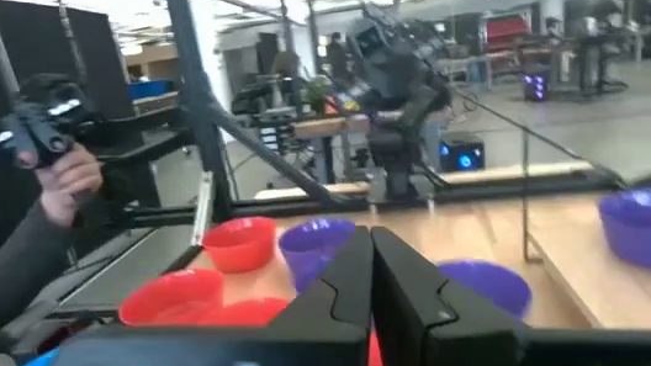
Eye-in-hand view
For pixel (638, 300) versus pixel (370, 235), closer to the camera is pixel (370, 235).
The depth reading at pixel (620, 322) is thirty-six centimetres.
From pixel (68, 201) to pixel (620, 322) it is sixty-eight centimetres.
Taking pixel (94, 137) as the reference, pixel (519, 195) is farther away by twenty-one centimetres.
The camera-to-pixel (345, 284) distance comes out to seven centimetres.
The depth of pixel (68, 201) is fifty-eight centimetres.
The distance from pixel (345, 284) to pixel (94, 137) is sixty-three centimetres.
